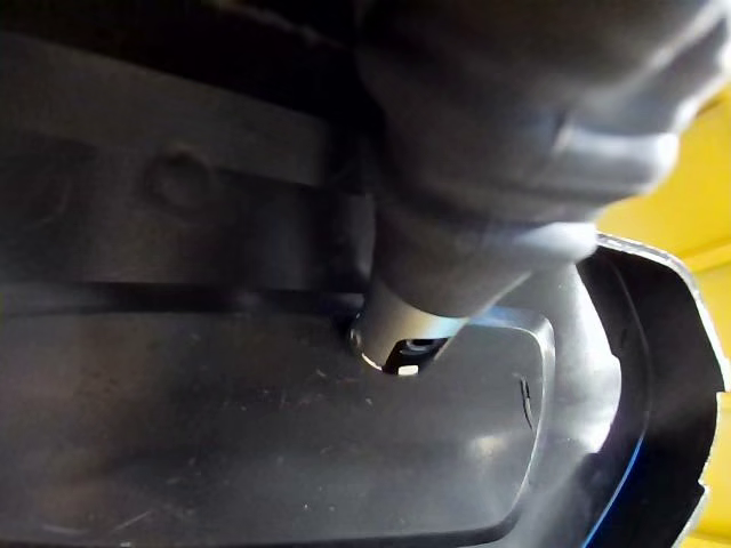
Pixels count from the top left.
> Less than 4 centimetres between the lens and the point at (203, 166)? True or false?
False
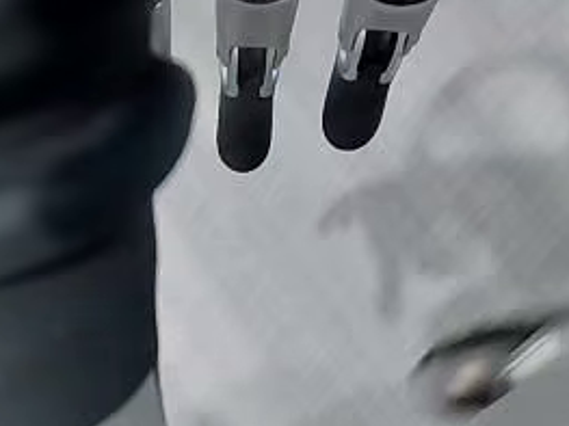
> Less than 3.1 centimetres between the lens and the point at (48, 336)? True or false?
False
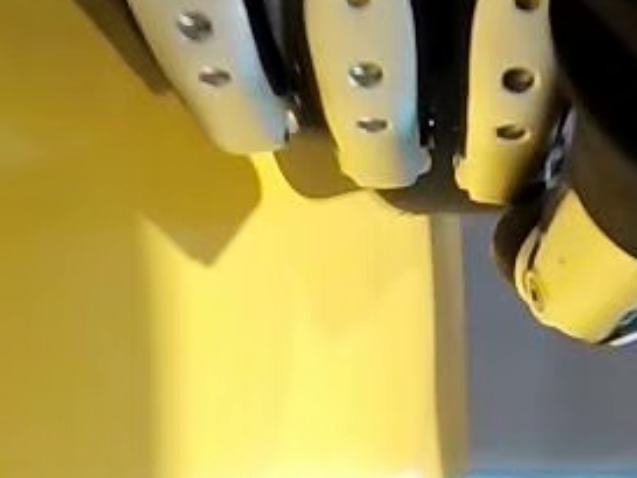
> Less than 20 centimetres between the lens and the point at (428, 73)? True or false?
True
